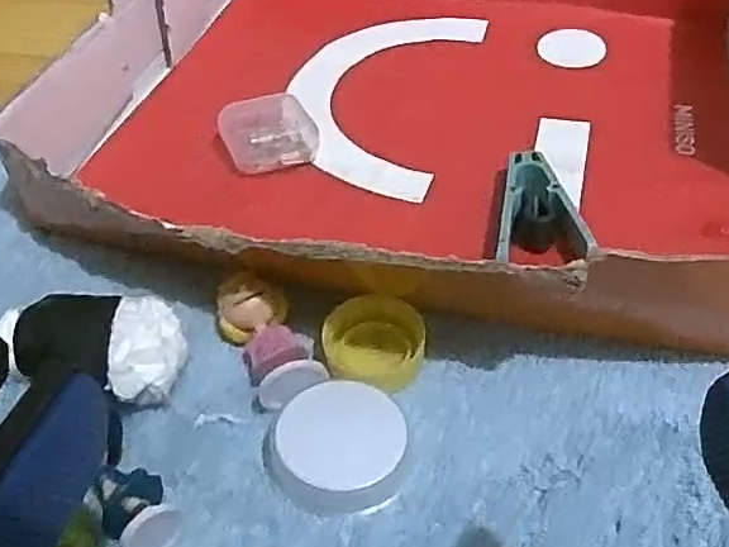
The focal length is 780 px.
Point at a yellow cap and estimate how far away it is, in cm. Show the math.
Location: (373, 338)
Opposite edges: (323, 324), (425, 355)
Span in the image = √((425 − 323)² + (355 − 324)²) = 107 px
True span ≈ 3.2 cm
Distance = focal length × true span ÷ span in the image = 780 × 3.2 ÷ 107 = 23.3 cm
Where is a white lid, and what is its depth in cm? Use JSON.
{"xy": [343, 445], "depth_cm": 19.6}
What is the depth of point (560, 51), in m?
0.355
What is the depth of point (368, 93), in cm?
33.5
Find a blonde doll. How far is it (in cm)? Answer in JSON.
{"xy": [260, 332], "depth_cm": 22.8}
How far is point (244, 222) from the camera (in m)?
0.270
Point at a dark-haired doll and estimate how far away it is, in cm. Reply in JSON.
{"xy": [133, 508], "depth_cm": 17.8}
